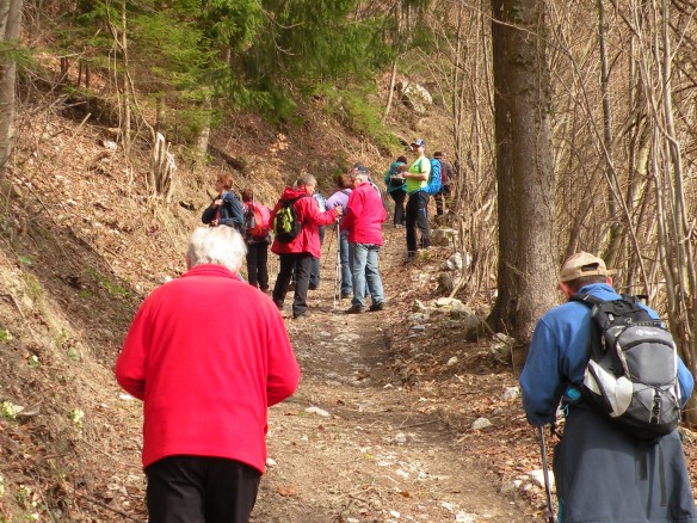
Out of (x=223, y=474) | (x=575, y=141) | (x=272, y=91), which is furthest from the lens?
(x=272, y=91)

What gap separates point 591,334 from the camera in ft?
15.6

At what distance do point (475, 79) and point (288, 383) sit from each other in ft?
36.4

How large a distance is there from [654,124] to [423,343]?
19.7 feet

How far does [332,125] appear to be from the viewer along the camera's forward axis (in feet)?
102

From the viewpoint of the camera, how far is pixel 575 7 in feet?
39.7

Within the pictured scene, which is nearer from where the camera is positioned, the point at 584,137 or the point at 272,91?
the point at 584,137

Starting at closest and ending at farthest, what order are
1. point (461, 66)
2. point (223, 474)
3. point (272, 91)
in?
point (223, 474)
point (461, 66)
point (272, 91)

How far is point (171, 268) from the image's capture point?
15707 mm

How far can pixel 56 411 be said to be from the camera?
289 inches

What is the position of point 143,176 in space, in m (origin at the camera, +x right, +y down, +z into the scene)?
(-3.29, -1.37, 17.16)

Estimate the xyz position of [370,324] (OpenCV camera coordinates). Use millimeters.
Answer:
(321, 916, 15552)

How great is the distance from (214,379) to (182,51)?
42.8 feet

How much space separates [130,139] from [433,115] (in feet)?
67.9

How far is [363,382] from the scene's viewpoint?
12211 millimetres

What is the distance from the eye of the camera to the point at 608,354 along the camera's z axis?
4.67 m

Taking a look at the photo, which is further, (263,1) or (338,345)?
(263,1)

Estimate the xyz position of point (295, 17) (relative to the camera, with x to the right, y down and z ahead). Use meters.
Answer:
(-0.64, -2.93, 12.98)

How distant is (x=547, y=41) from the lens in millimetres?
11039

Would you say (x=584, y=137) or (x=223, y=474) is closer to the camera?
(x=223, y=474)

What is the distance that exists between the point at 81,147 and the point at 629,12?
10.4 metres

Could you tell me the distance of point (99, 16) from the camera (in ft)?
52.2

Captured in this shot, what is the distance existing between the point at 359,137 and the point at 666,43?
25.1 meters
